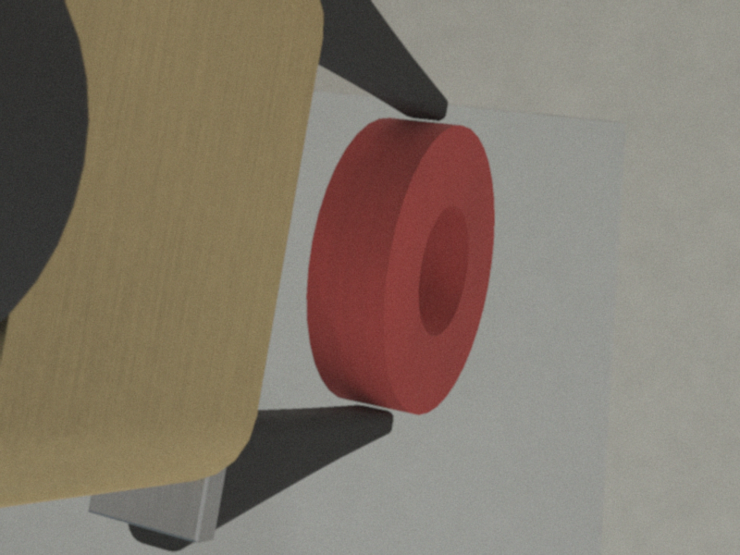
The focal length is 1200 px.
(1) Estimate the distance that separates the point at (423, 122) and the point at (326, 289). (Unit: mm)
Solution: 50
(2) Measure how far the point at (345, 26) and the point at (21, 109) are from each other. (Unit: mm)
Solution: 117
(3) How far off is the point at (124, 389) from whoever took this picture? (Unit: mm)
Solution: 160
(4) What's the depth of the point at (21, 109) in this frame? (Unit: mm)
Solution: 121
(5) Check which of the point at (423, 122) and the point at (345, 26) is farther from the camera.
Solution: point at (423, 122)
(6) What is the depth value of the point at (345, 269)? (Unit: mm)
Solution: 261
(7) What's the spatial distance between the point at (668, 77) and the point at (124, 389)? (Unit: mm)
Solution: 1389
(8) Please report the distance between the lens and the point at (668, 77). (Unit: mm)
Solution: 1465
